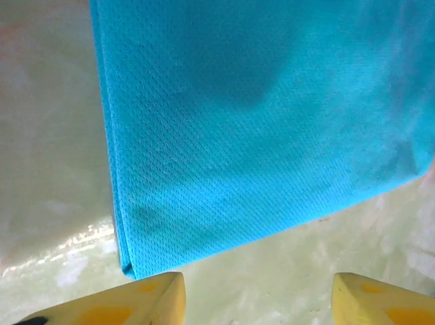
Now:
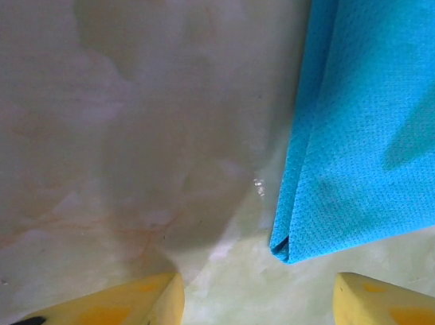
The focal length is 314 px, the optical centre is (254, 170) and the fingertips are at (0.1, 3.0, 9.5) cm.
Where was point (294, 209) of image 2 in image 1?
[125, 233]
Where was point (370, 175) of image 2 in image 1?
[196, 195]
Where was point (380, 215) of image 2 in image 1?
[221, 227]
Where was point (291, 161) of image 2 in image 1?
[114, 194]
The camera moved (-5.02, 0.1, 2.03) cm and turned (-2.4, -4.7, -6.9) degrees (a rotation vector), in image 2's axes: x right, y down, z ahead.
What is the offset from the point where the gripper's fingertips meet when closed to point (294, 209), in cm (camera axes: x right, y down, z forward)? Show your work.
In image 1: (125, 233)
Lens distortion: small
With the camera's turn undone = (125, 233) rotated by (2.4, 4.7, 6.9) degrees = (149, 204)
Parallax in x = 149 - 294 = -145 px
Pixels from centre = 149 - 254 = -105 px
Depth = (focal length · move right - pixels from centre · move ahead) / parallax = (314 · (-5.02) - (-105) · 2.03) / (-145) = (-1576.28 - (-213.15)) / (-145) = -1363.13 / (-145) = 9.4 cm
Right of the camera = (x - centre x) · depth / focal length = (294 - 254) · 9.4 / 314 = 1.2 cm
Down from the camera = (y - centre y) · depth / focal length = (209 - 170) · 9.4 / 314 = 1.2 cm
From the fingertips = (right, down, depth) - fingertips = (1.2, 1.2, 9.4) - (0.1, 3.0, 9.5) = (1.1, -1.8, -0.1) cm
Would the fingertips close on that exact spot? maybe
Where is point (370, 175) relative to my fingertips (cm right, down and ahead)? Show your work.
In image 1: (196, 195)
Lens distortion: small
With the camera's turn undone = (196, 195) rotated by (2.4, 4.7, 6.9) degrees = (221, 176)
Parallax in x = 221 - 370 = -149 px
Pixels from centre = 221 - 254 = -33 px
Depth = (focal length · move right - pixels from centre · move ahead) / parallax = (314 · (-5.02) - (-33) · 2.03) / (-149) = (-1576.28 - (-66.99)) / (-149) = -1509.29 / (-149) = 10.1 cm
Right of the camera = (x - centre x) · depth / focal length = (370 - 254) · 10.1 / 314 = 3.7 cm
Down from the camera = (y - centre y) · depth / focal length = (175 - 170) · 10.1 / 314 = 0.2 cm
From the fingertips = (right, down, depth) - fingertips = (3.7, 0.2, 10.1) - (0.1, 3.0, 9.5) = (3.6, -2.8, 0.6) cm
Would the fingertips close on that exact spot? no
